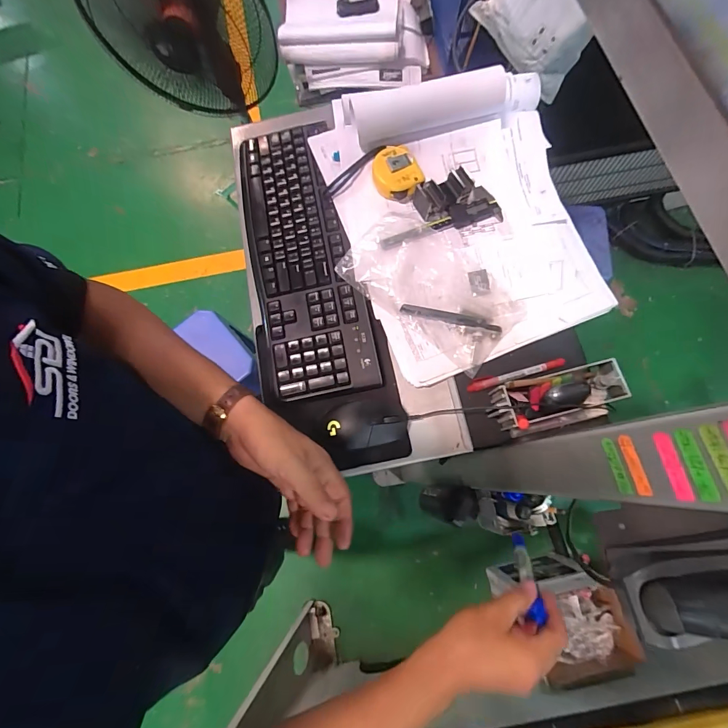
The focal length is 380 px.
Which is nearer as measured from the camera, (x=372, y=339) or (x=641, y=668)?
(x=372, y=339)

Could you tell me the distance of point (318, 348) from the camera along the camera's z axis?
1.642 ft

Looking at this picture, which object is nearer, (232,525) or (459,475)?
(232,525)

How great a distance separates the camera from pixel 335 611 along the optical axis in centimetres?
137.9

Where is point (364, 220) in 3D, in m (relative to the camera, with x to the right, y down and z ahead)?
(0.000, -0.206, 0.541)

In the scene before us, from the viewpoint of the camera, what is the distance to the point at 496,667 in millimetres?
356

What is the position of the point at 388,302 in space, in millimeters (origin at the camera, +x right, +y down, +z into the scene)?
(34, -84, 510)

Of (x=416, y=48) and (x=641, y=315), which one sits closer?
(x=416, y=48)

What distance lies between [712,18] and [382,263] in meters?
0.346

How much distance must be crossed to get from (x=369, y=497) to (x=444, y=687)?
3.611 feet

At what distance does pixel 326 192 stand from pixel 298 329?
217 millimetres

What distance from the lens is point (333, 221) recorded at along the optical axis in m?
0.550

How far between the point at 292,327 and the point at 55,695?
0.392 meters

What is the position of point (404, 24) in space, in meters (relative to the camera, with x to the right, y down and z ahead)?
(0.116, -0.974, 1.081)

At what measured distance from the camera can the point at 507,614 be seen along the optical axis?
0.384m

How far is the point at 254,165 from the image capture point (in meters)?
0.602

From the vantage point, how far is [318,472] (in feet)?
1.231

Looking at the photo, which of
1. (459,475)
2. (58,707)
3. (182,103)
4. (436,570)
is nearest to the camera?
(58,707)

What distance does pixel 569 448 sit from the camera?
0.356 meters

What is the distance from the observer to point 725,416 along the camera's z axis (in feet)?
0.694

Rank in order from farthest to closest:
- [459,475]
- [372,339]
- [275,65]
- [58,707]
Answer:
[275,65] → [459,475] → [372,339] → [58,707]

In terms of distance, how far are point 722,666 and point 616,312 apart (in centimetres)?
132.5

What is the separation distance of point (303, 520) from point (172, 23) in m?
1.082
